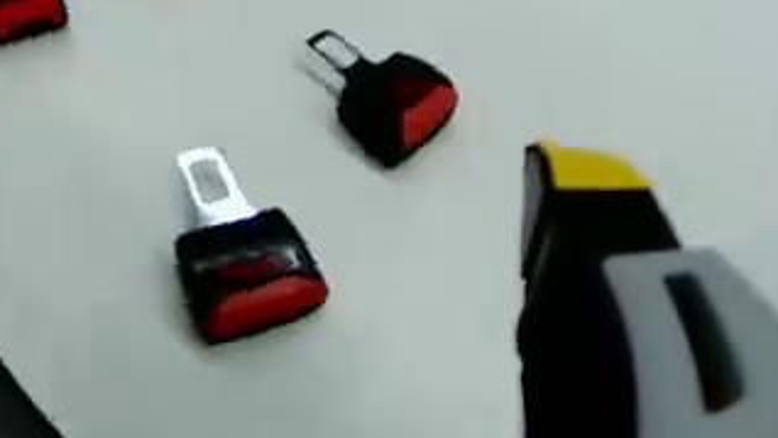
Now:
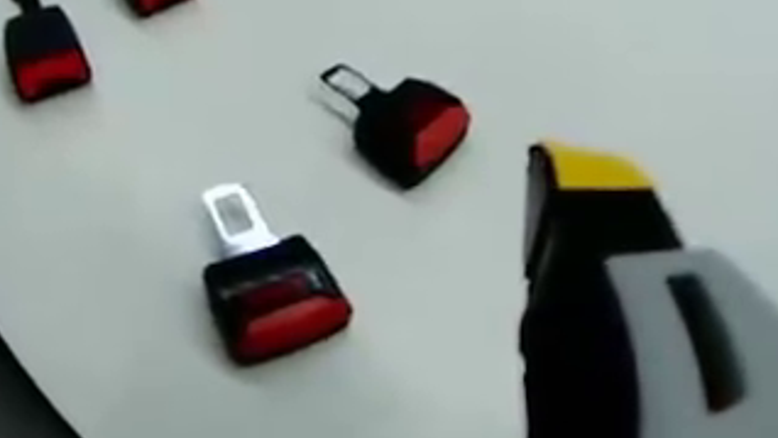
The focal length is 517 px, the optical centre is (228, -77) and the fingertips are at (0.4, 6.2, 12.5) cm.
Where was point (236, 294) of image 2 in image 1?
[209, 268]
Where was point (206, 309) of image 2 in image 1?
[176, 281]
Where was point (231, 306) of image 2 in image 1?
[204, 280]
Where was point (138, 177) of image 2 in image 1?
[111, 133]
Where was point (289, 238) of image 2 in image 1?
[268, 211]
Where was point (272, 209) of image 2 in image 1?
[248, 177]
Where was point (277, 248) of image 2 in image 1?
[254, 221]
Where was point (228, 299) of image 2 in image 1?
[201, 273]
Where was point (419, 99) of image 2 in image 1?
[408, 75]
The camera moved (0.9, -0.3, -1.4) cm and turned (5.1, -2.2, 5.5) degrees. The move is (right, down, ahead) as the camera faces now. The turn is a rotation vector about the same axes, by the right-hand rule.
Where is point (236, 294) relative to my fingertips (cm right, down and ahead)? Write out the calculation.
Same point in image 1: (209, 268)
Lens distortion: too large to triangulate
Estimated depth: about 16.0 cm
Right of the camera: about 0.3 cm
Down from the camera: about 14.2 cm
Offset = (right, down, depth) - fingertips = (0.3, 14.2, 16.0) - (0.4, 6.2, 12.5) = (-0.1, 8.0, 3.5) cm
Between the fingers? no
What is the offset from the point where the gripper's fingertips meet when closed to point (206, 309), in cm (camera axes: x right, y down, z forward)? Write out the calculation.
Same point in image 1: (176, 281)
Lens distortion: too large to triangulate
Estimated depth: about 17.6 cm
Right of the camera: about -0.9 cm
Down from the camera: about 16.5 cm
Offset = (right, down, depth) - fingertips = (-0.9, 16.5, 17.6) - (0.4, 6.2, 12.5) = (-1.3, 10.3, 5.1) cm
Between the fingers? no
